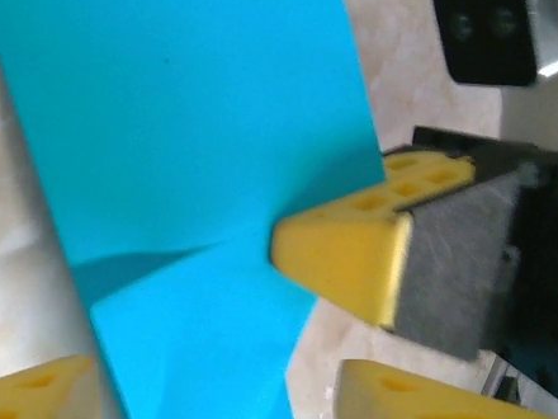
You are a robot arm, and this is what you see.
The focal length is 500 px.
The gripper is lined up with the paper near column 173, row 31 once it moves 1.3 centimeters to the left and 5.4 centimeters up.
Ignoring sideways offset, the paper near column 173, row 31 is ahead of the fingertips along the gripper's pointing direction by 7.4 centimeters.
